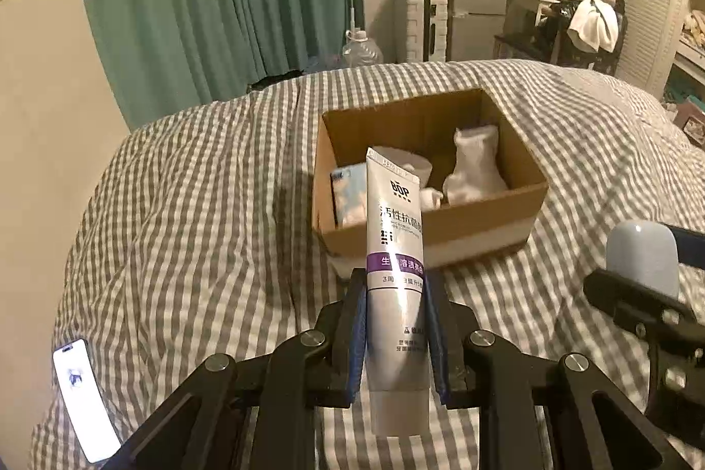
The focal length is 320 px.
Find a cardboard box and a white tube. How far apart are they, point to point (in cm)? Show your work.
Cardboard box: pixel (422, 125), depth ≈ 41.4 cm
White tube: pixel (396, 342), depth ≈ 9.3 cm
Gap in the image plane ≈ 15.0 cm
Depth gap = 41.4 - 9.3 = 32.1 cm
Straight-line distance = √(gap in the image plane² + depth gap²) = √(15.0² + 32.1²) = 35.4 cm
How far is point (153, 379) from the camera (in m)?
0.194
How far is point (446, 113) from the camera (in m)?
0.406
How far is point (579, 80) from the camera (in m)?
0.623
